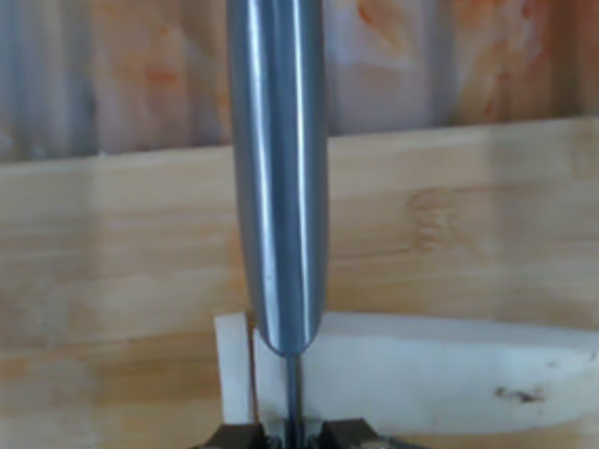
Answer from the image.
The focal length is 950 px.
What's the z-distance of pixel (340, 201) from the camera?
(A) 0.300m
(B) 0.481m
(A) 0.300m
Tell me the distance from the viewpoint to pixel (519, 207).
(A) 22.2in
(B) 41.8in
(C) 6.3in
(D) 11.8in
(D) 11.8in
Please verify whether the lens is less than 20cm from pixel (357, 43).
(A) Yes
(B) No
(B) No
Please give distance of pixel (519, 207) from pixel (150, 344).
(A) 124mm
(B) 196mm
(A) 124mm
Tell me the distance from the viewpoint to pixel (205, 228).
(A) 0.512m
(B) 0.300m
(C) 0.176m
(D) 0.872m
(B) 0.300m
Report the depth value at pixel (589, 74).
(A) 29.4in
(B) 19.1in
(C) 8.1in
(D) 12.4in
(D) 12.4in
